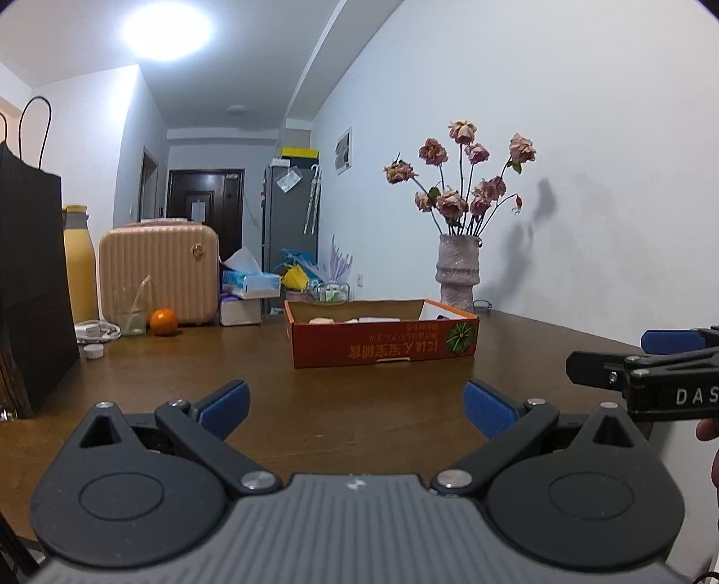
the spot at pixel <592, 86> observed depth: 615 mm
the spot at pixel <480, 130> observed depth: 1106 mm
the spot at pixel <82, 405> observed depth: 294 mm
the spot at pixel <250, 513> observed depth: 48 mm
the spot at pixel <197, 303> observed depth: 719 mm
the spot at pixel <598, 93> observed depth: 605 mm
